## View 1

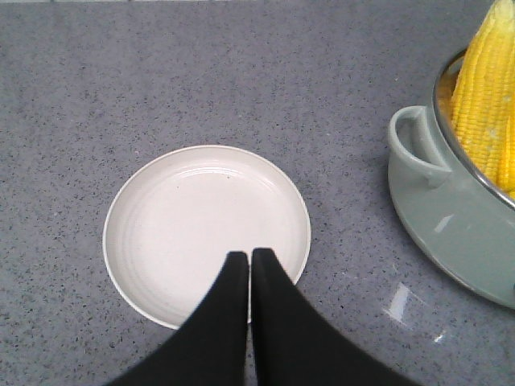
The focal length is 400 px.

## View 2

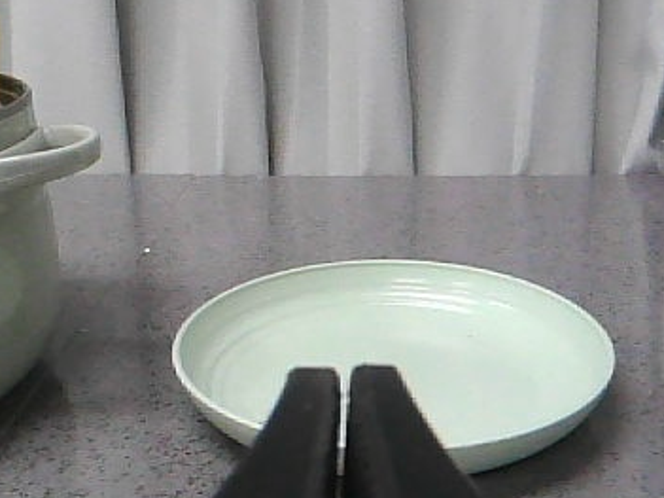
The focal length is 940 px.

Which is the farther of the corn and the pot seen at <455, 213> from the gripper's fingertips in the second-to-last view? the corn
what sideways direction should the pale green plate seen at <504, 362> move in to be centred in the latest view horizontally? left
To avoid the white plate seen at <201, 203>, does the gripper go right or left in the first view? right
